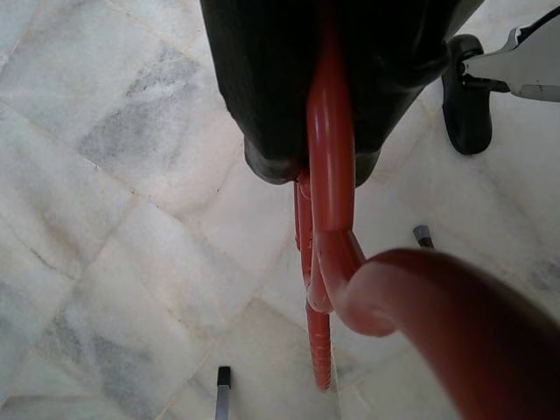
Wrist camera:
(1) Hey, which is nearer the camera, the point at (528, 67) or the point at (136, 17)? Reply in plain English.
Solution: Should be the point at (528, 67).
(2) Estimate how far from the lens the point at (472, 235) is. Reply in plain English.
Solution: The depth is 58.5 cm.
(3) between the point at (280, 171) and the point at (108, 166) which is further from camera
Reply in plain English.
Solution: The point at (108, 166), it's more distant.
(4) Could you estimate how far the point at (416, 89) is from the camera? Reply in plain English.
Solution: Maybe 6.4 cm.
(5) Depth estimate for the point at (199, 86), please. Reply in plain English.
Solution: Somewhere near 57.6 cm.
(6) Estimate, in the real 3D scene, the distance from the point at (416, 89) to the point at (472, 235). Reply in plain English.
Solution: About 60.2 cm apart.
